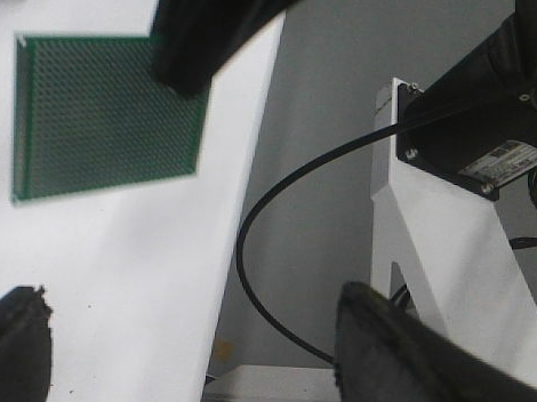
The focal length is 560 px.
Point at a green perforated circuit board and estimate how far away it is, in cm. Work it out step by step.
Pixel: (97, 126)
Opposite edges: (109, 185), (111, 37)
Size in the image = √((111 − 109)² + (185 − 37)²) = 148 px
Real size ≈ 4.1 cm
Depth = focal length × real size ÷ size in the image = 560 × 4.1 ÷ 148 = 15.5 cm
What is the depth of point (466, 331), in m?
0.43
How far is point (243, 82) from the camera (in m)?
0.40
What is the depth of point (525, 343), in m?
0.45
